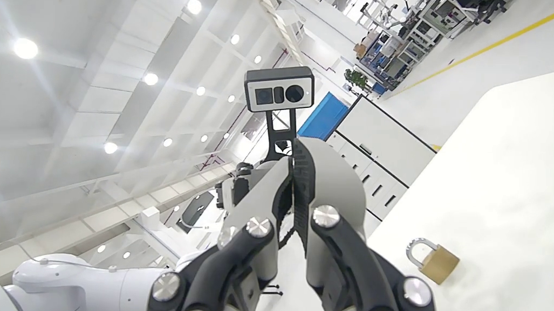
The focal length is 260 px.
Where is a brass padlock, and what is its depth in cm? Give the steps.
Position in the image: (439, 264)
Edge pixels: (421, 270), (439, 245)
Size in pixels = sqrt((439 - 421)^2 + (270 - 245)^2) = 31 px
Real size ≈ 4.1 cm
Distance from the camera = focal length * real size / size in pixels = 260 * 4.1 / 31 = 34.4 cm
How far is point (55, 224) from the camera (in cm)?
401.0
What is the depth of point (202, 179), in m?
6.542
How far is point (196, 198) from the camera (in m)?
6.285
